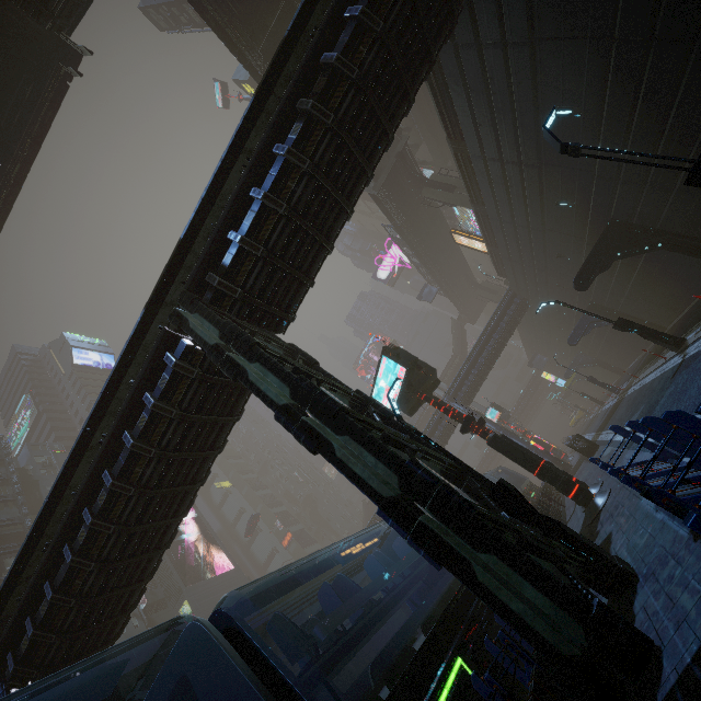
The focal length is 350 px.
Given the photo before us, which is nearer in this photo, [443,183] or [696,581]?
[696,581]

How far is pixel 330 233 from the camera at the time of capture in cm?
1126

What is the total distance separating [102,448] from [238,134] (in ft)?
32.6

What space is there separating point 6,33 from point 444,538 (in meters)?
27.5

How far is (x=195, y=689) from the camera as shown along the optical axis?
16.0ft

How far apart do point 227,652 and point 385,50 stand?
44.2ft

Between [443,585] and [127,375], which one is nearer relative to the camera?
[443,585]

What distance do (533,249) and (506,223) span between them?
302 centimetres

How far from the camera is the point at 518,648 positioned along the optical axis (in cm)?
537

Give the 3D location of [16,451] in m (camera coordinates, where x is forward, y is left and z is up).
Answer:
(67.06, 63.81, -19.39)

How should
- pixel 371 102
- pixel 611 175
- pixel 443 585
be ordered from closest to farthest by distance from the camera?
pixel 443 585 → pixel 371 102 → pixel 611 175

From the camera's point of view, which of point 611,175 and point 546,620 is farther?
point 611,175

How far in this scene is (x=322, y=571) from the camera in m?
9.20

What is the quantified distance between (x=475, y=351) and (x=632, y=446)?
24286mm

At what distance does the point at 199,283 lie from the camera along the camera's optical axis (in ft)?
33.1

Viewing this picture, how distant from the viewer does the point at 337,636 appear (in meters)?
7.76

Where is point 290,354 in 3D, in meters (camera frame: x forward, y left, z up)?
(11.21, 1.91, -0.12)

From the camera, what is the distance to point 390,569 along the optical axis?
851 centimetres

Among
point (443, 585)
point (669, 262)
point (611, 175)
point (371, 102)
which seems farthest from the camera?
point (669, 262)

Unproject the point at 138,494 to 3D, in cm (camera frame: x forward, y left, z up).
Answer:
(1042, 630, -428)

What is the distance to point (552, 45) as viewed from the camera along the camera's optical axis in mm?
11086

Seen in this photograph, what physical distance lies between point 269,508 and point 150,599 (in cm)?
3605

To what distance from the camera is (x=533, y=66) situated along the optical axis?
39.1 feet
